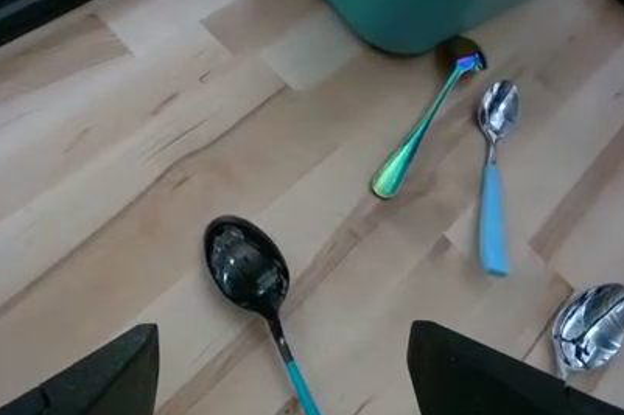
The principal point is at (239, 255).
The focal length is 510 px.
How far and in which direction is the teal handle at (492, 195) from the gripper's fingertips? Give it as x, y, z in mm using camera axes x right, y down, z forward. (159, -59, 226)
